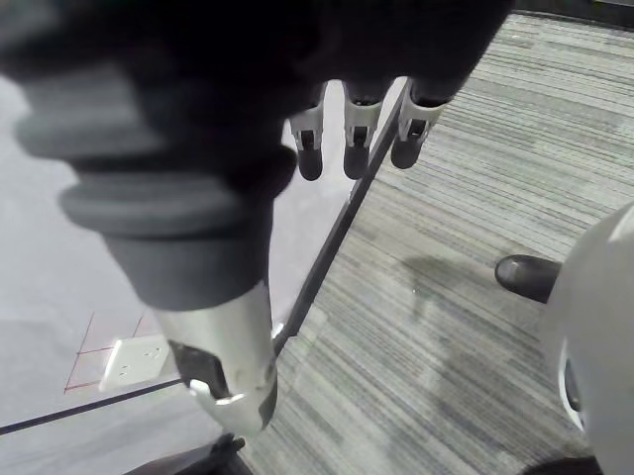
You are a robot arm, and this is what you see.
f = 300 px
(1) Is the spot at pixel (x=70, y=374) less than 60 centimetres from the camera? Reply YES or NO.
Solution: YES
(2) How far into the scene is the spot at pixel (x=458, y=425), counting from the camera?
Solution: 53.4 centimetres
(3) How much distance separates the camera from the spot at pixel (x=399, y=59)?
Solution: 6.9 centimetres
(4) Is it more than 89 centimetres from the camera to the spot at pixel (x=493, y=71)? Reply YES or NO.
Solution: NO
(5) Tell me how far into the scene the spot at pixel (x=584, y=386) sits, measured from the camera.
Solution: 20.1 centimetres
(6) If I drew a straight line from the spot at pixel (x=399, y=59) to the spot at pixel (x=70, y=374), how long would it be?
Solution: 46.7 centimetres
